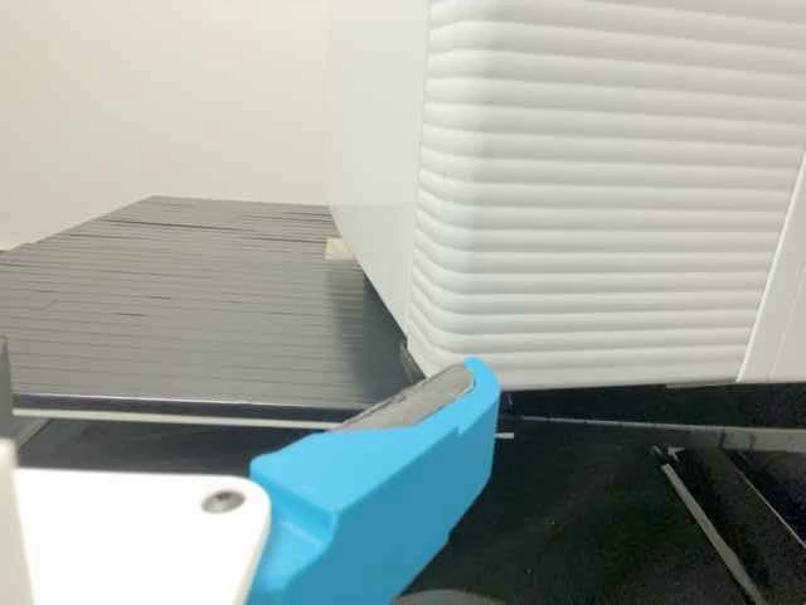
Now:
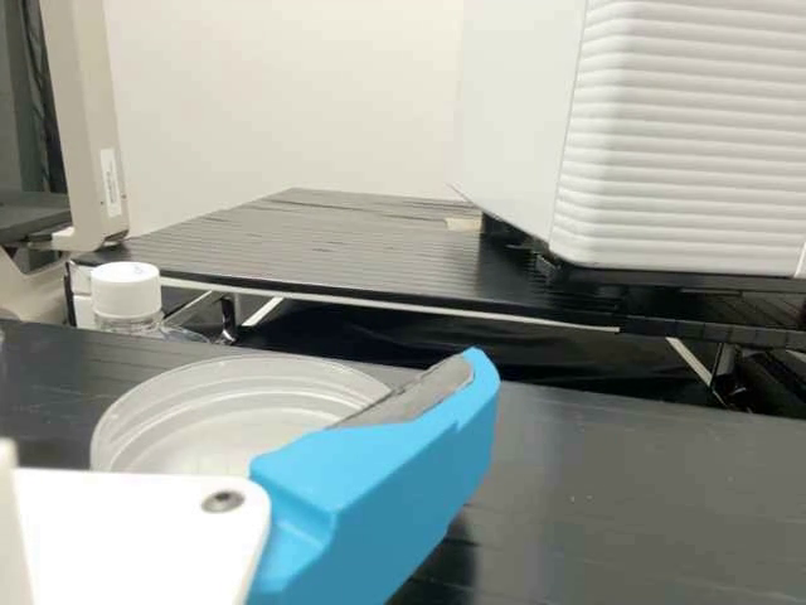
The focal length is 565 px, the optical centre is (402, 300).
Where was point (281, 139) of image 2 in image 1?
[141, 136]
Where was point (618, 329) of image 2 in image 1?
[512, 436]
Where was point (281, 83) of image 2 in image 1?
[135, 71]
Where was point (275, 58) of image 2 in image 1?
[124, 41]
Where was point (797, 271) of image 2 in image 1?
[740, 376]
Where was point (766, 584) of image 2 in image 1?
out of view
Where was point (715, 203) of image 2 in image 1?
[630, 296]
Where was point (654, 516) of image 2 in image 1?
out of view
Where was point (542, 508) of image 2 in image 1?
out of view
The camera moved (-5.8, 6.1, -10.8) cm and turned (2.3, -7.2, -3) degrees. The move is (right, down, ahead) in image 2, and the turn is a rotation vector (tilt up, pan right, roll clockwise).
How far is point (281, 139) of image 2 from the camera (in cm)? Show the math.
Match in image 1: (141, 136)
Lens distortion: small
Corrected for the turn = (141, 136) rotated by (-2.3, 7.2, 3) degrees = (233, 157)
Disparity in x = 233 - 281 = -48 px
Pixels from centre = 233 - 402 = -169 px
Depth = (focal length * move right - pixels from centre * move ahead) / disparity = (565 * (-5.8) - (-169) * (-10.8)) / (-48) = (-3277 - 1825.2) / (-48) = -5102.2 / (-48) = 106.3 cm
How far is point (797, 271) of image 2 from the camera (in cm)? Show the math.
Match in image 1: (740, 376)
Lens distortion: small
Corrected for the turn = (740, 376) rotated by (-2.3, 7.2, 3) degrees = (842, 429)
Disparity in y = 429 - 271 = 158 px
Pixels from centre = 429 - 300 = 129 px
Depth = (focal length * move down - pixels from centre * move ahead) / disparity = (565 * 6.1 - 129 * (-10.8)) / 158 = (3446.5 - (-1393.2)) / 158 = 4839.7 / 158 = 30.6 cm
